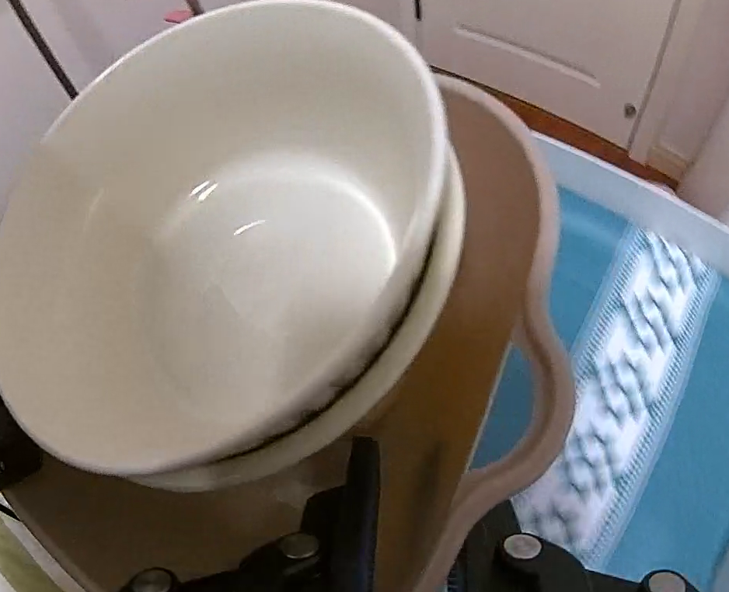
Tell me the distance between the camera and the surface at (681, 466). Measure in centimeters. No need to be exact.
21
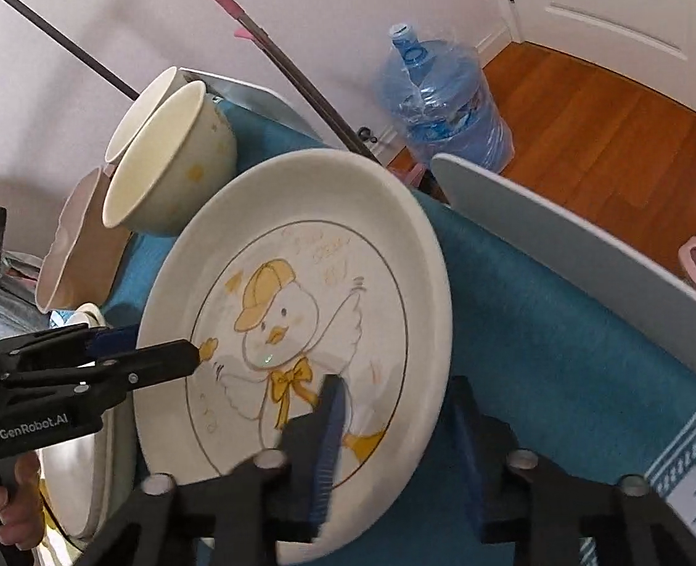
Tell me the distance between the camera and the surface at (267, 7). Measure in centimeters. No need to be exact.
68
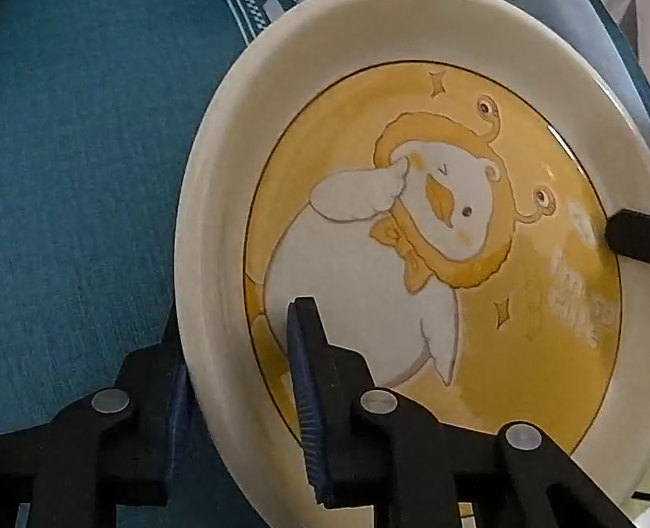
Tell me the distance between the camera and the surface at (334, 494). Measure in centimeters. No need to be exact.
7
